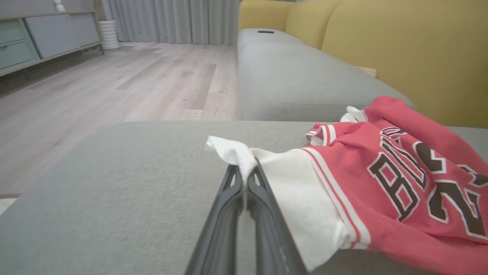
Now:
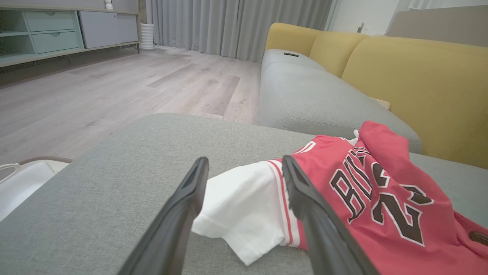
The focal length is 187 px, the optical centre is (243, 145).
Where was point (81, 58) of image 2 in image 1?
[39, 70]
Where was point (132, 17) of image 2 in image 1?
[88, 16]
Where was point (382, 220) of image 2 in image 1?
moved
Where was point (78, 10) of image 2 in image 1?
[24, 17]
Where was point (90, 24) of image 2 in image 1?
[41, 30]
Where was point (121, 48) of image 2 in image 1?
[83, 51]
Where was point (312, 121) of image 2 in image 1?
[298, 104]
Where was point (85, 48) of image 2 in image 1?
[41, 58]
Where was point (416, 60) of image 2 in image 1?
[400, 19]
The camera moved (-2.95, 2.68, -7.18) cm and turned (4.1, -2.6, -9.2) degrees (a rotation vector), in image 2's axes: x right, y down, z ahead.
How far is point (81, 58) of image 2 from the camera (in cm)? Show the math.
Match in image 1: (39, 70)
Lens distortion: too large to triangulate
Estimated depth ≈ 197.0 cm
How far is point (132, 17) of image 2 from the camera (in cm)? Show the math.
Match in image 1: (88, 16)
Lens distortion: too large to triangulate
Estimated depth ≈ 223.4 cm
